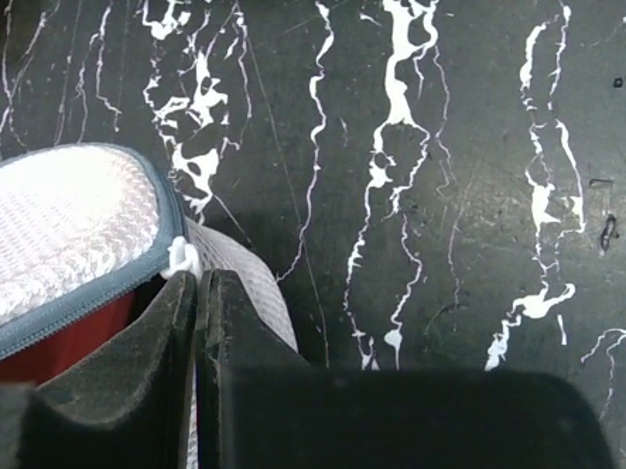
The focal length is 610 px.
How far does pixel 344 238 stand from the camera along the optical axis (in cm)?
27.5

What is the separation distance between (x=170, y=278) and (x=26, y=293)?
4.4cm

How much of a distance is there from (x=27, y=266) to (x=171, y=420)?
0.094 m

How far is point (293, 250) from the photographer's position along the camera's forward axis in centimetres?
28.2

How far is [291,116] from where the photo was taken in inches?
11.34

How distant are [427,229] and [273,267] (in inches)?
2.80

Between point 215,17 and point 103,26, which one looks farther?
point 103,26

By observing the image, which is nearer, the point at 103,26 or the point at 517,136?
the point at 517,136

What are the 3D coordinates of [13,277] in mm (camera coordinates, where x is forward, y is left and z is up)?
(155, 80, -12)

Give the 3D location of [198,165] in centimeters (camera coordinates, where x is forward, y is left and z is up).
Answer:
(30.3, 5.8, 3.4)

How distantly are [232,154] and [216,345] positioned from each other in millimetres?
212

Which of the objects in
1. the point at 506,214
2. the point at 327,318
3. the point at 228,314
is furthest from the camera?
the point at 327,318

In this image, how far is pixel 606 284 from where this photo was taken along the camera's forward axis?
0.240m

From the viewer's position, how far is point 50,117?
0.340 metres

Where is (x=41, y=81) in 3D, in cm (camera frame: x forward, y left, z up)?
(34.4, 16.1, 9.1)

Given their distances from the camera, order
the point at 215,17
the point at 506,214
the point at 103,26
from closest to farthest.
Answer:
the point at 506,214
the point at 215,17
the point at 103,26

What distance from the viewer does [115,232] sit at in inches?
6.15

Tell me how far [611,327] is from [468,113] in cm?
9.7

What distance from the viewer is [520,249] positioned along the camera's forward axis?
0.251 metres

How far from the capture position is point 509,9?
25.9cm

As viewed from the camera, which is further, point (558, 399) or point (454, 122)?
point (454, 122)

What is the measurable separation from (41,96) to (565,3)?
0.275 m

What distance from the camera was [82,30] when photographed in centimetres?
33.7
